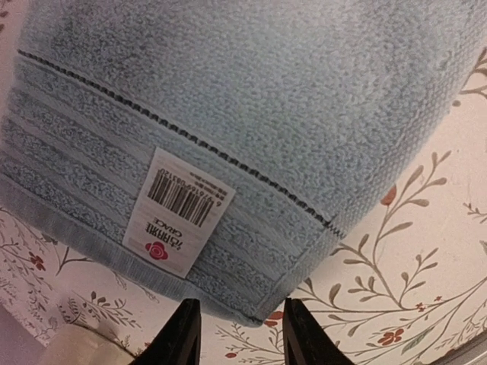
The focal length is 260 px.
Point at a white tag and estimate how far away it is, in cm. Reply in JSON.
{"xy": [181, 203], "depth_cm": 8.8}
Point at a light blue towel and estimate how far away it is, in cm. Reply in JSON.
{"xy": [303, 102], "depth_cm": 7.0}
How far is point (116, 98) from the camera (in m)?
0.079
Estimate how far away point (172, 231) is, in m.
0.092
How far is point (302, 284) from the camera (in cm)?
10.4
